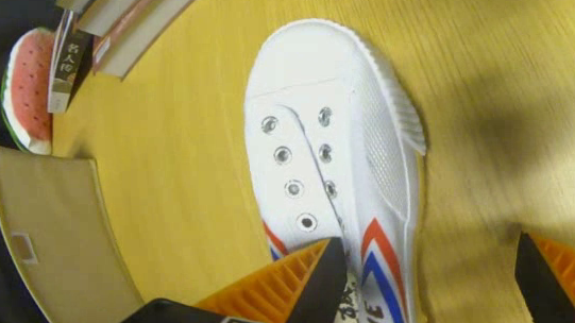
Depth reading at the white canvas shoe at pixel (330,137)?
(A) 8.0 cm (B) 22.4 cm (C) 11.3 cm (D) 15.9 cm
(D)
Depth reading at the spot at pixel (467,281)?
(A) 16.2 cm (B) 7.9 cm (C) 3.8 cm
(A)
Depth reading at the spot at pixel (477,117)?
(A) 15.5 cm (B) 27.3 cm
(A)
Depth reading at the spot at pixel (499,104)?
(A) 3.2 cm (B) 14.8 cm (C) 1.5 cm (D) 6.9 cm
(B)
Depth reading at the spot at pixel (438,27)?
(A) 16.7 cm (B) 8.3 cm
(A)
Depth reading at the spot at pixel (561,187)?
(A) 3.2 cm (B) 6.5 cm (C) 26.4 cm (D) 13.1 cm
(D)
